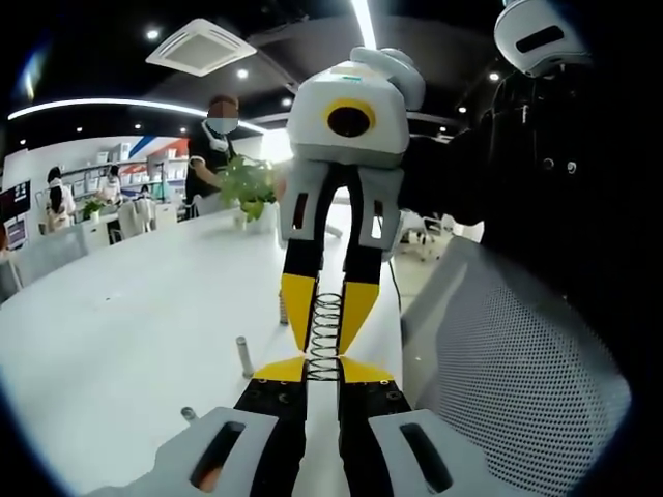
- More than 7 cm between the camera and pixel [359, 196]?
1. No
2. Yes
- 2
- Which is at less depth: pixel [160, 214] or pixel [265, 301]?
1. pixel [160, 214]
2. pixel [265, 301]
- 2
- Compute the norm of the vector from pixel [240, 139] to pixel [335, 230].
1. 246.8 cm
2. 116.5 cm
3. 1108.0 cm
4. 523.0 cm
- 4
